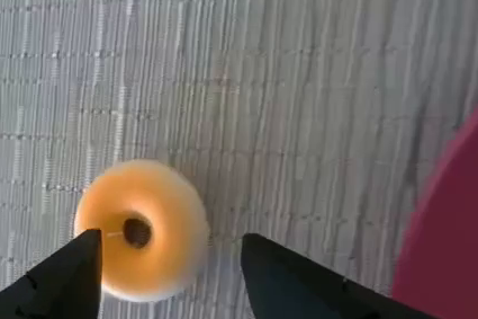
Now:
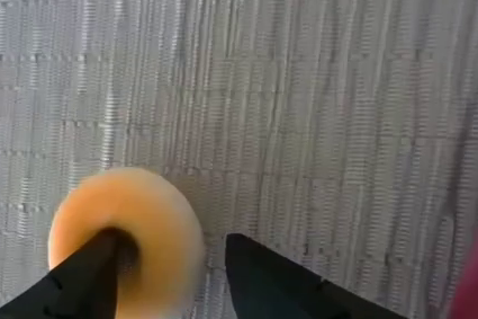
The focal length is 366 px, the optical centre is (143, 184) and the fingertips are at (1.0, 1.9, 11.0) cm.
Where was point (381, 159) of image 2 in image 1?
[354, 138]
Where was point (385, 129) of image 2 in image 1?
[356, 112]
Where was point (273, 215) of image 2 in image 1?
[264, 188]
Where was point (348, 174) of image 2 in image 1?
[326, 151]
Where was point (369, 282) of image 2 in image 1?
[344, 243]
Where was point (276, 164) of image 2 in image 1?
[265, 144]
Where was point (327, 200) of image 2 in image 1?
[309, 174]
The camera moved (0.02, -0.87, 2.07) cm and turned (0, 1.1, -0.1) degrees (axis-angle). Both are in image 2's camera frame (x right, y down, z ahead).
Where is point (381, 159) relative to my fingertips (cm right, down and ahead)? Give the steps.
Same point in image 1: (354, 138)
Lens distortion: small
Corrected for the turn = (354, 138) rotated by (0, -1.1, 0.1) degrees = (345, 139)
Disparity in x = 345 − 381 = -36 px
Pixels from centre = 345 − 143 = 202 px
Depth = (focal length × move right − pixels from centre × move ahead) ÷ disparity = (366 × 0.02 − 202 × 2.07) ÷ (-36) = (7.32 − 418.14) ÷ (-36) = -410.82 ÷ (-36) = 11.4 cm
Right of the camera = (x − centre x) × depth ÷ focal length = (381 − 143) × 11.4 ÷ 366 = 7.4 cm
Down from the camera = (y − centre y) × depth ÷ focal length = (159 − 184) × 11.4 ÷ 366 = -0.8 cm
Offset = (right, down, depth) − fingertips = (7.4, -0.8, 11.4) − (1.0, 1.9, 11.0) = (6.4, -2.7, 0.4) cm
Would the fingertips close on that exact spot? no
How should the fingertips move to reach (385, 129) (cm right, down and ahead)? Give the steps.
Same point in image 1: (356, 112)
Lens distortion: small
Corrected for the turn = (356, 112) rotated by (0, -1.1, 0.1) degrees = (347, 113)
Disparity in x = 347 − 385 = -38 px
Pixels from centre = 347 − 143 = 204 px
Depth = (focal length × move right − pixels from centre × move ahead) ÷ disparity = (366 × 0.02 − 204 × 2.07) ÷ (-38) = (7.32 − 422.28) ÷ (-38) = -414.96 ÷ (-38) = 10.9 cm
Right of the camera = (x − centre x) × depth ÷ focal length = (385 − 143) × 10.9 ÷ 366 = 7.2 cm
Down from the camera = (y − centre y) × depth ÷ focal length = (129 − 184) × 10.9 ÷ 366 = -1.6 cm
Offset = (right, down, depth) − fingertips = (7.2, -1.6, 10.9) − (1.0, 1.9, 11.0) = (6.2, -3.5, -0.1) cm
Would the fingertips close on that exact spot? no
